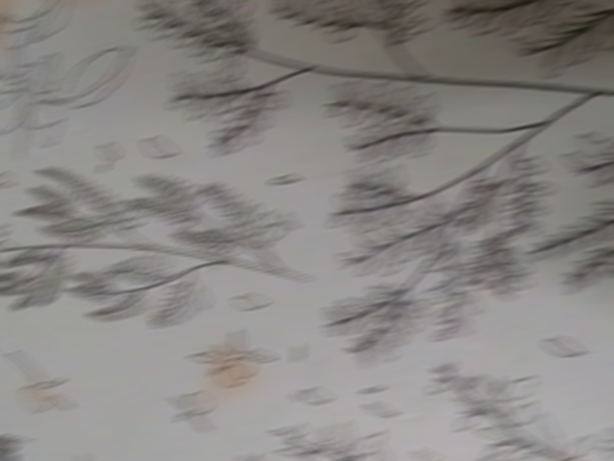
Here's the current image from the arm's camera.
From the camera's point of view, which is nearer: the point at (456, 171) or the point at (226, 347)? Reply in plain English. In the depth comparison of the point at (456, 171) and the point at (226, 347), the closer one is the point at (456, 171).
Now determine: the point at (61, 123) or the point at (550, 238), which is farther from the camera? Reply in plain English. In terms of distance to the camera, between the point at (61, 123) and the point at (550, 238) the larger belongs to the point at (61, 123).
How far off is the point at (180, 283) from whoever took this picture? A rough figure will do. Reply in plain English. From the lens, the point at (180, 283) is about 7 inches away.
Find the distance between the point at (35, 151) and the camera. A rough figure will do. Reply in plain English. Looking through the camera, the point at (35, 151) is about 7 inches away.
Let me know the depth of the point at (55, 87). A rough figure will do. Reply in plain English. The distance from the camera to the point at (55, 87) is 7 inches.
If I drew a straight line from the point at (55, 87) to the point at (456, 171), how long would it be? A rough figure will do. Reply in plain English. The point at (55, 87) and the point at (456, 171) are 4 inches apart.
